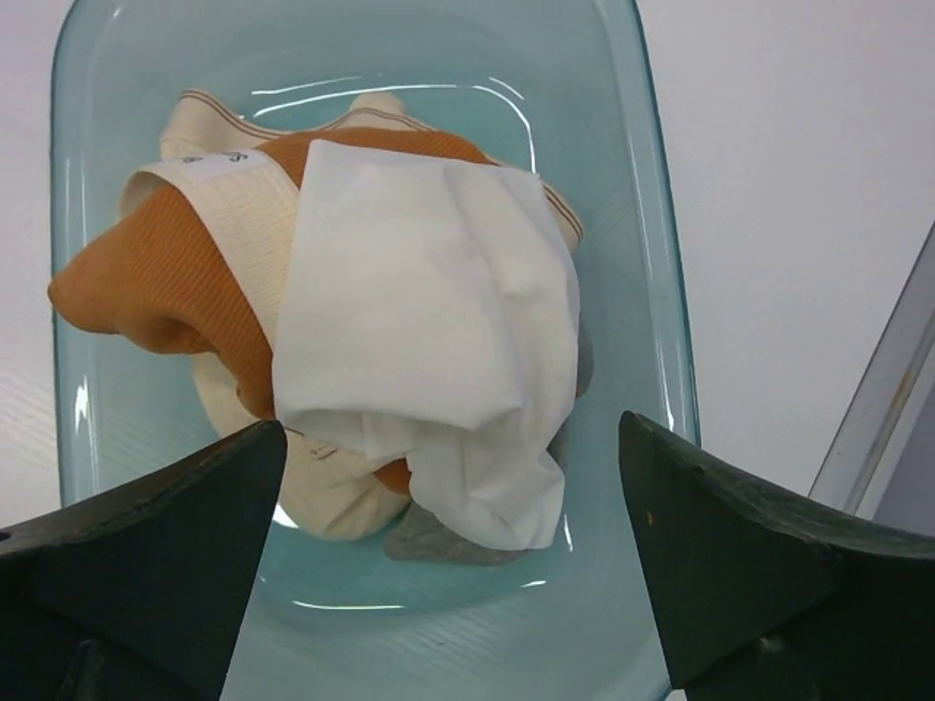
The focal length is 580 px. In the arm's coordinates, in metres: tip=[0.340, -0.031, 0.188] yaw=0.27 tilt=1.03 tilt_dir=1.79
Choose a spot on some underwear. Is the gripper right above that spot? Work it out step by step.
Underwear: at (424, 335)
Spot straight below the gripper: (446, 432)
Error right in the image ~ -0.007 m
Error up in the image ~ 0.031 m
Image right, in the arm's axes = (cos(yaw), sin(yaw)) = (cos(0.27), sin(0.27)) = (0.964, 0.267)
Image up, in the arm's axes = (-sin(yaw), cos(yaw)) = (-0.267, 0.964)
Move = error right * image right + error up * image up = -0.007 * (0.964, 0.267) + 0.031 * (-0.267, 0.964) = (-0.015, 0.028) m
New position = tip + move = (0.340, -0.031) + (-0.015, 0.028) = (0.325, -0.003) m
Distance to move = sqrt((-0.015)**2 + 0.028**2) = 0.032 m
Lined up (within 0.02 m)? 0.032 >= 0.02, so no
